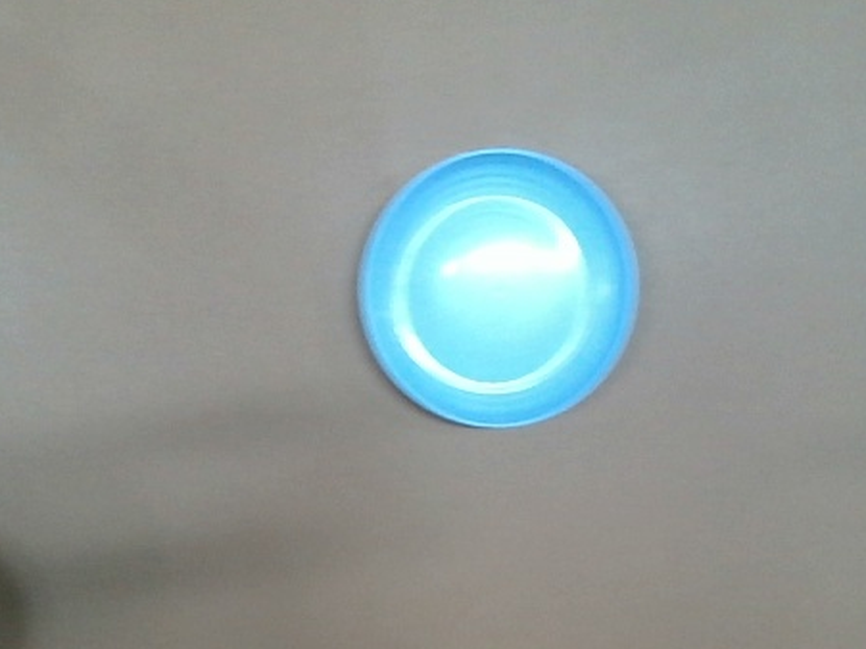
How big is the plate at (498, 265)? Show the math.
True span ≈ 20.1 cm
Edges: (360, 288), (638, 288)
Apparent span = 638 - 360 = 278 px
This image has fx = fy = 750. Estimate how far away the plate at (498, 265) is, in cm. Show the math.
Distance = focal length · true span / apparent span = 750 · 20.1 / 278 = 54.2 cm
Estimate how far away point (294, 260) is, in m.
0.545
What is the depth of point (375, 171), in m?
0.537
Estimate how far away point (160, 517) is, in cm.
57.0
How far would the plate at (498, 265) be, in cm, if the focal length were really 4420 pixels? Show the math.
Distance = focal length · true span / apparent span = 4420 · 20.1 / 278 = 319.6 cm
